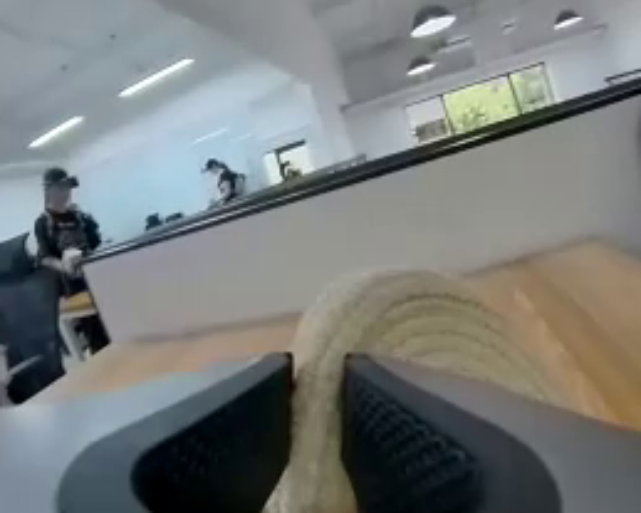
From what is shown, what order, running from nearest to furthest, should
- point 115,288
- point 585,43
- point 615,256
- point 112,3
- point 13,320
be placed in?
point 615,256 < point 115,288 < point 13,320 < point 112,3 < point 585,43

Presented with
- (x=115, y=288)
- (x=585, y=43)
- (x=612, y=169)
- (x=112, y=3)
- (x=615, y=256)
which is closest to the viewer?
(x=615, y=256)

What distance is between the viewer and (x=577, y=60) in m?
5.469

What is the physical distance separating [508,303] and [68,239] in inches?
97.52

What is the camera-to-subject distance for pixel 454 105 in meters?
6.283

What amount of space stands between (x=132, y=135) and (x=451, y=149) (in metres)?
6.471

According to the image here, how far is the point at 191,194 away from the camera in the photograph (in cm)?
594.0

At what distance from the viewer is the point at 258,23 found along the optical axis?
2.700 meters

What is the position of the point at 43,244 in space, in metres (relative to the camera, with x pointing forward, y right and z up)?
(2.020, -1.702, 0.014)

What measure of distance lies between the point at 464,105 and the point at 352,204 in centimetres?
662.2

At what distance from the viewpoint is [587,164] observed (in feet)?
2.094

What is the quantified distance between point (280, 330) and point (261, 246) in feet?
0.620

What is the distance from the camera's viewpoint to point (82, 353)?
236.4 centimetres

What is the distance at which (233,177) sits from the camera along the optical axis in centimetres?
511.6

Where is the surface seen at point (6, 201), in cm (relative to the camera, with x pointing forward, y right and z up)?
(540.2, -550.1, 71.9)

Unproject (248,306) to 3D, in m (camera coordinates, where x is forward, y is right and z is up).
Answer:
(0.887, -0.169, -0.119)

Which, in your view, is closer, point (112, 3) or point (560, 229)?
point (560, 229)

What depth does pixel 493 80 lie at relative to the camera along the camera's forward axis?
5.999 metres

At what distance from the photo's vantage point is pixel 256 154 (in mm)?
5668

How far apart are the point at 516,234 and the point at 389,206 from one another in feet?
0.868

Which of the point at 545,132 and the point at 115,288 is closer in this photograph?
the point at 545,132

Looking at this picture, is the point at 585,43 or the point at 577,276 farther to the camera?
the point at 585,43

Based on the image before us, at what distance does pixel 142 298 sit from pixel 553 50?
7.676 metres
